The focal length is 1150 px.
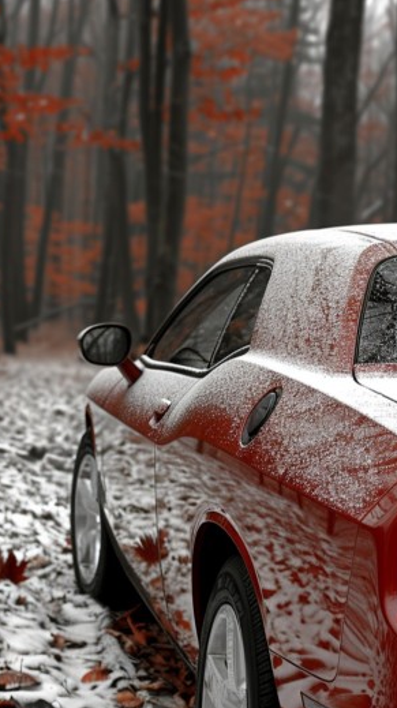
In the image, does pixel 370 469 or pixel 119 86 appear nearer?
pixel 370 469

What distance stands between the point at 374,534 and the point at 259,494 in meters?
0.62

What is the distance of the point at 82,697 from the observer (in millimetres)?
4136

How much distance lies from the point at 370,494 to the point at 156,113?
13.9 meters

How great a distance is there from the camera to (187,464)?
11.2 feet

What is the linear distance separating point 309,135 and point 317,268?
4851cm

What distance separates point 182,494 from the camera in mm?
3464

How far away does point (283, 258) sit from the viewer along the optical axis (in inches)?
133

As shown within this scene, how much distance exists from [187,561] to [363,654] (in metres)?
1.33

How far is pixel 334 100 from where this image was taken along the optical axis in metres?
13.2

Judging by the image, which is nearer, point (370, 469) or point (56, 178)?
point (370, 469)

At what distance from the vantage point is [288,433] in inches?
100

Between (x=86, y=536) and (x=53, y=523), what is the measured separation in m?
1.61

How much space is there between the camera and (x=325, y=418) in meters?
2.40

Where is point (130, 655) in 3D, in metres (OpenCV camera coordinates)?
(-0.28, 1.24, 4.69)

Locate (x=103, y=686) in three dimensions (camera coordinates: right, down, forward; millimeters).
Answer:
(-360, 1251, 4294)

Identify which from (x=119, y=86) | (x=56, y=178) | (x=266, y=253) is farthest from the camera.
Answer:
(x=56, y=178)

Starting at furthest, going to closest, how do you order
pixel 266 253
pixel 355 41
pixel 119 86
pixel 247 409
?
pixel 119 86, pixel 355 41, pixel 266 253, pixel 247 409

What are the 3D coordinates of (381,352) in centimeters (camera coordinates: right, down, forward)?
(42, 0, 265)

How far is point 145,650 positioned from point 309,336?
7.63ft

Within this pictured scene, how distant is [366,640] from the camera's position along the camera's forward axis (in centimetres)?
202

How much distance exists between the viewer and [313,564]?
89.1 inches

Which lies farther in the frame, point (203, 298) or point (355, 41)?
point (355, 41)
